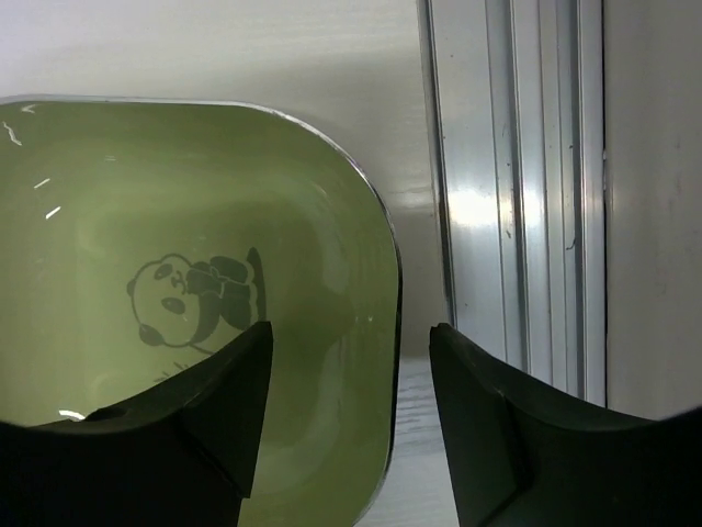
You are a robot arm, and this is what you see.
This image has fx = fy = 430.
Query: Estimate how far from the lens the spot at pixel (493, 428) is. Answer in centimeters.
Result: approx. 8 cm
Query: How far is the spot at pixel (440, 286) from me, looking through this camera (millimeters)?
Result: approx. 156 mm
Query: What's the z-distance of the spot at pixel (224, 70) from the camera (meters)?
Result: approx. 0.14 m
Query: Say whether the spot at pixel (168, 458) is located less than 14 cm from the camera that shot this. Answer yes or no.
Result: yes
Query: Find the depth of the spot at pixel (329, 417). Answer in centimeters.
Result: approx. 16 cm
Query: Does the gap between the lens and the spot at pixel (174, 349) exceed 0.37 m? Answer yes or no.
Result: no
